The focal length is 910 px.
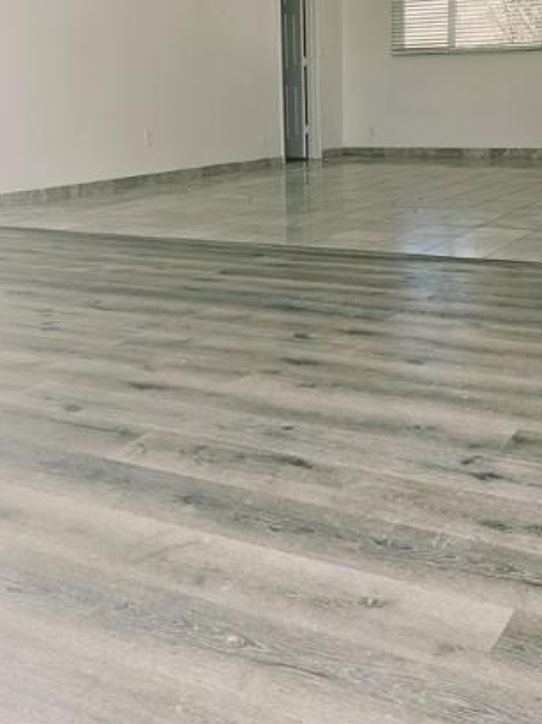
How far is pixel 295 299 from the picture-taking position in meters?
3.59

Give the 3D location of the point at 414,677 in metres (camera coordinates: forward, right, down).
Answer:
(1.35, 0.20, 0.44)

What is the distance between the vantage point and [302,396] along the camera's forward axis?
250 cm

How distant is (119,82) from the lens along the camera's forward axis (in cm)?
748

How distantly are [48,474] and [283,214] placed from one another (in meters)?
4.11

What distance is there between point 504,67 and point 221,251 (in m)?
6.52

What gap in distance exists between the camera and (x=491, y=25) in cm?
978

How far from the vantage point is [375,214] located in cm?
580

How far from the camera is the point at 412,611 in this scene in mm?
1503

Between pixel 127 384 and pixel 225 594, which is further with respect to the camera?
pixel 127 384

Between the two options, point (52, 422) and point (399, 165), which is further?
point (399, 165)

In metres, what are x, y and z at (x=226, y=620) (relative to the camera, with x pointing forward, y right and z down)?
(1.50, -0.07, 0.40)

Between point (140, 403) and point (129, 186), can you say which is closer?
point (140, 403)

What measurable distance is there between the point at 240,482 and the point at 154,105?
654 centimetres

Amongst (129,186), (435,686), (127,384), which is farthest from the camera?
(129,186)

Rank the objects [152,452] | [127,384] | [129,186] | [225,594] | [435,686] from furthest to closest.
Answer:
[129,186]
[127,384]
[152,452]
[225,594]
[435,686]

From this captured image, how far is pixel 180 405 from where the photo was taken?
2.46 metres

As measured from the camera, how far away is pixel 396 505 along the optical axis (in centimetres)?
185

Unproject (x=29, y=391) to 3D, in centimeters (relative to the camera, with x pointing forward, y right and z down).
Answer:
(263, -68, 8)

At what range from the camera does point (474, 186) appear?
7303 mm

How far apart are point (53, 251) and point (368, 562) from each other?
3.57m

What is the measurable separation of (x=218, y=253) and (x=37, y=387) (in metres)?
2.10

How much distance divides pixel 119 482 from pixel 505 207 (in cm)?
459
